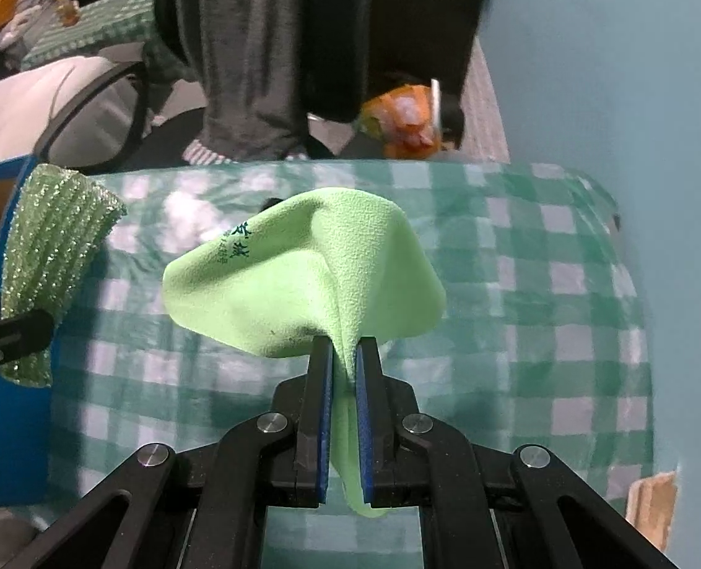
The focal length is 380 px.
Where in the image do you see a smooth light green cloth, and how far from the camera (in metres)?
[308,281], 0.130 metres

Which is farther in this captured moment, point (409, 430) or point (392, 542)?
point (392, 542)

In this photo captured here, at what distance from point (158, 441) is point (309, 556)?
0.479 ft

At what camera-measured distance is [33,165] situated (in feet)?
0.757

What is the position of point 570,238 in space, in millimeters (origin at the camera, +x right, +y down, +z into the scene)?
(200, -38, 305)

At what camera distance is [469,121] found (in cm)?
97.7

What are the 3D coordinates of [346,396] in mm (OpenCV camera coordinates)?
(-1, 34, 114)

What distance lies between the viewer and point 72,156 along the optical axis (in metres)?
0.876

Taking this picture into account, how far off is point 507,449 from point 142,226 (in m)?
0.371

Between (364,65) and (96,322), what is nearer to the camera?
(96,322)

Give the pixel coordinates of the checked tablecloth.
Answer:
[513,318]

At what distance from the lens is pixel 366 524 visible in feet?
0.771

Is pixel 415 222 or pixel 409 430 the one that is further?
pixel 415 222

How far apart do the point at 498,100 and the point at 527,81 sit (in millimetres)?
179

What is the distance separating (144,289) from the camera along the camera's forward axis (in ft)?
1.001

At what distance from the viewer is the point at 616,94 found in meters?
0.299

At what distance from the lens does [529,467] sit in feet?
0.204

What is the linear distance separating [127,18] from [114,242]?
1450 millimetres

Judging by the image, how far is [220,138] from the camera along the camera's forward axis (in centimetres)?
62.9
